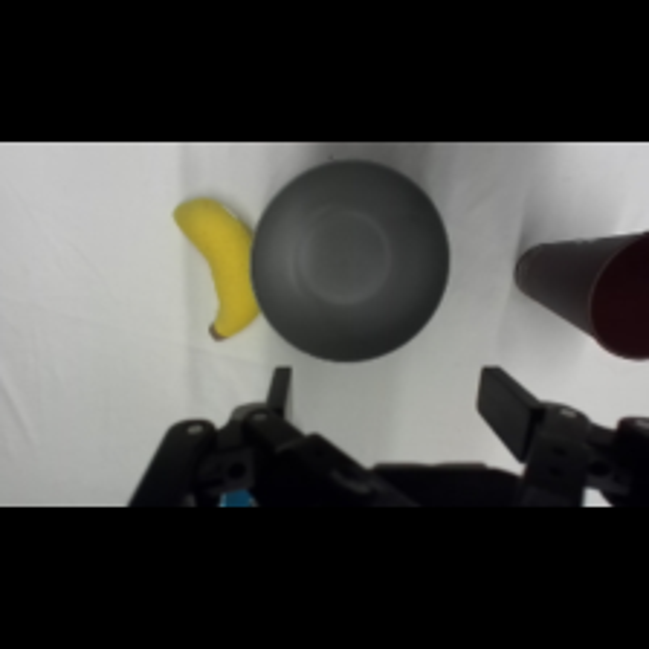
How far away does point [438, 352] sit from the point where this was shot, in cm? approx. 38.8 centimetres
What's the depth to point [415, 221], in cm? approx. 32.1 centimetres
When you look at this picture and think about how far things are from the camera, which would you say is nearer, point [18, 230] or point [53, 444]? point [18, 230]
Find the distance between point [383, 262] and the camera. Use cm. approx. 35.8 centimetres
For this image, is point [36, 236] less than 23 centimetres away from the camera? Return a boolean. false
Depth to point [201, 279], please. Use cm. approx. 36.9 centimetres
